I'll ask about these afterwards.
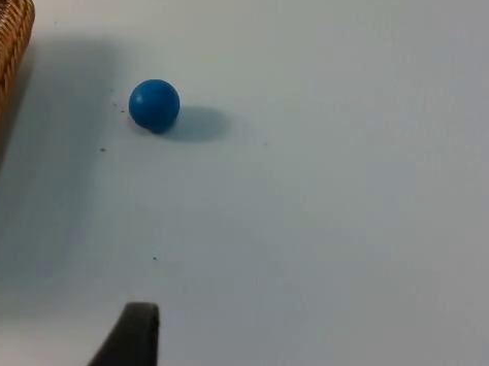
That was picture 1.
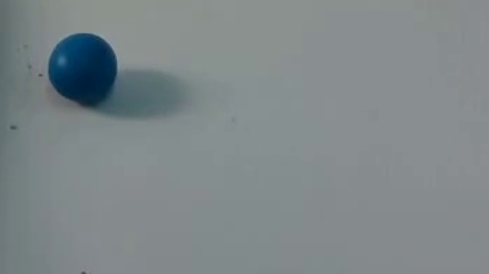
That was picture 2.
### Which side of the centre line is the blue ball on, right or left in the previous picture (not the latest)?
Left

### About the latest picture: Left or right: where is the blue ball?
Left

